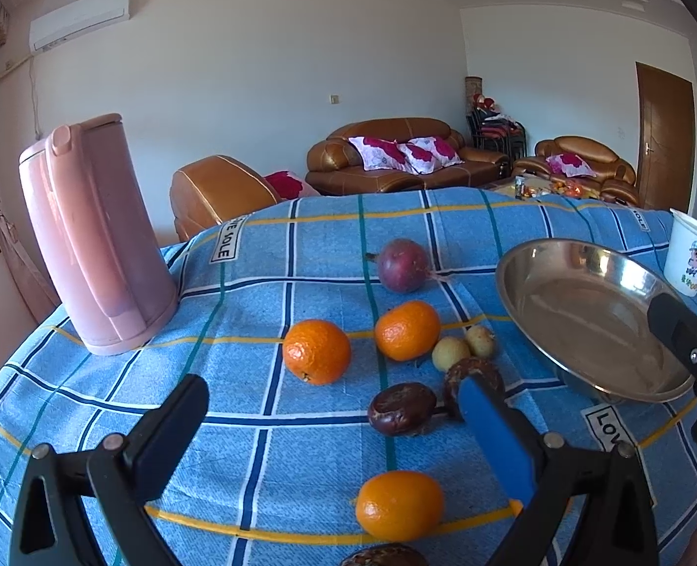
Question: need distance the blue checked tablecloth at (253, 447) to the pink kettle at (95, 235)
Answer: Roughly 0.18m in a straight line.

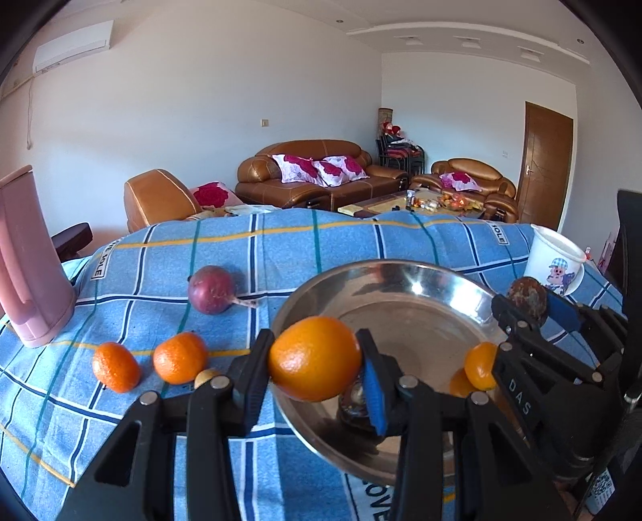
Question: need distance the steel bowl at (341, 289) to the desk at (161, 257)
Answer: Roughly 0.23m in a straight line.

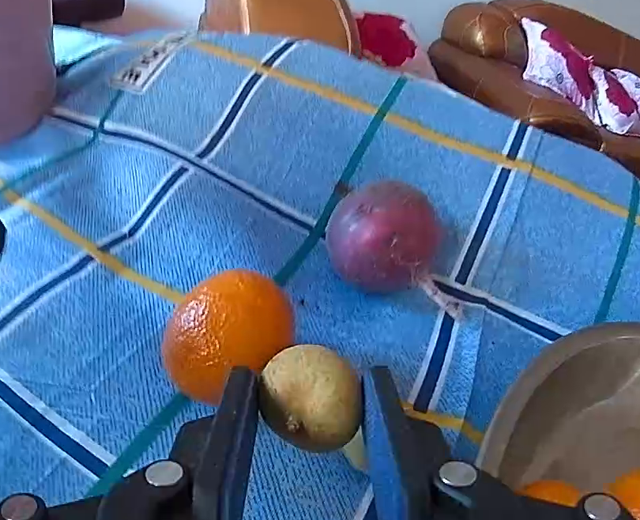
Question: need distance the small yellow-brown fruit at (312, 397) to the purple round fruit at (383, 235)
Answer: Roughly 0.11m in a straight line.

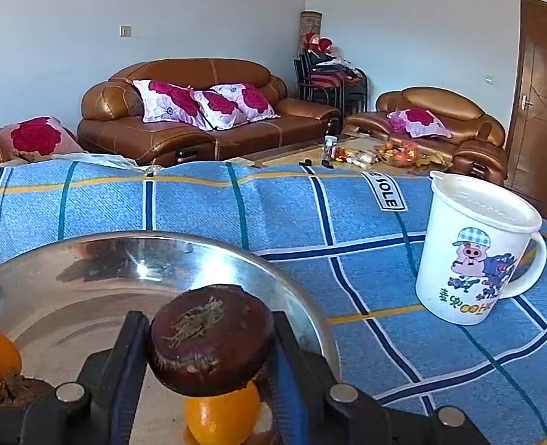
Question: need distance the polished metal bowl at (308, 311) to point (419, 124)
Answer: Roughly 3.24m in a straight line.

